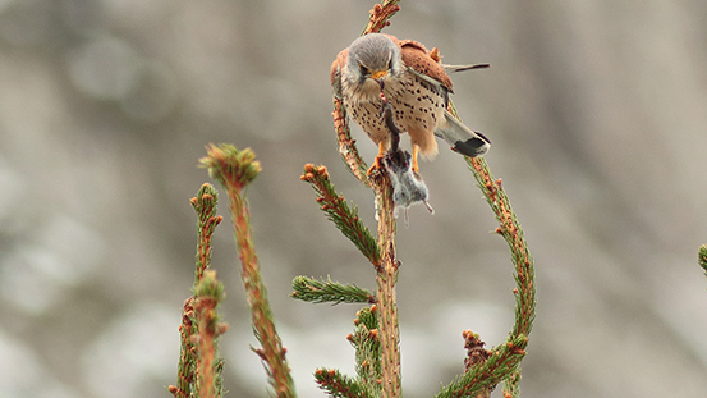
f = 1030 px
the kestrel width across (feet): 0.5
